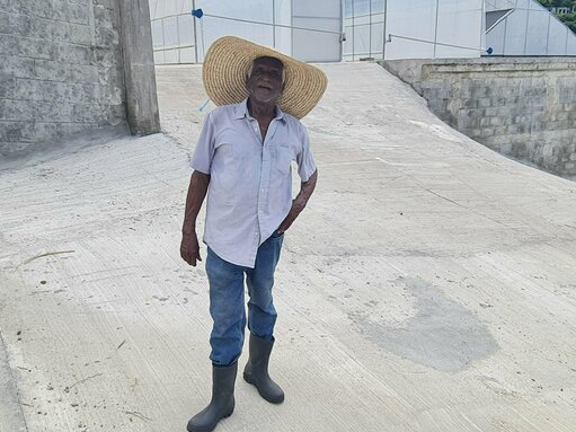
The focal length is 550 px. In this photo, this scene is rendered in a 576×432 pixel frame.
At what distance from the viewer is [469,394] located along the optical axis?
2.66 metres

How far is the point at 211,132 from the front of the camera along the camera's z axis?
222 cm

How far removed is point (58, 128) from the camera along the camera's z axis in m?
6.64

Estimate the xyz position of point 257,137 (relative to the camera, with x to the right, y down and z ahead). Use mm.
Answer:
(-123, -318, 2232)

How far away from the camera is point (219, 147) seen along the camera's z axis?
7.22 feet

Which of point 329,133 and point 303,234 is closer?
point 303,234

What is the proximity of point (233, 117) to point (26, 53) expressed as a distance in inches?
200

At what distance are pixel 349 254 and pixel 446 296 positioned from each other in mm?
830

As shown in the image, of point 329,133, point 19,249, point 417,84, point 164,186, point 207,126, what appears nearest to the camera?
point 207,126

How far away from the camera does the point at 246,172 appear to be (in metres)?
2.19

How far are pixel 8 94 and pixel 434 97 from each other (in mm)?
7718

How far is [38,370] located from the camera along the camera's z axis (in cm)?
261

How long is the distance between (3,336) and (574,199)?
5.85 meters

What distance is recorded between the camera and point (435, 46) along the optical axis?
16.4 m

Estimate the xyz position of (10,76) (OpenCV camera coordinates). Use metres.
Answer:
(-3.09, -1.56, 6.14)

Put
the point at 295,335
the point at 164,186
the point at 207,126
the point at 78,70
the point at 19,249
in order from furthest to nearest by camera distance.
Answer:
the point at 78,70 → the point at 164,186 → the point at 19,249 → the point at 295,335 → the point at 207,126

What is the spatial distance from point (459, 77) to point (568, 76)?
3720 mm

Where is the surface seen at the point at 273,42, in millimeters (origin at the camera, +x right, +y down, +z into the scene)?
(-368, -4355, 13869)

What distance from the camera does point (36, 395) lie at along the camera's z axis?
7.95 ft

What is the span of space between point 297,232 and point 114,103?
3742mm

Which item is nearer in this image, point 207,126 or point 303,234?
point 207,126

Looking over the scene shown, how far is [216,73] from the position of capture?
2468mm
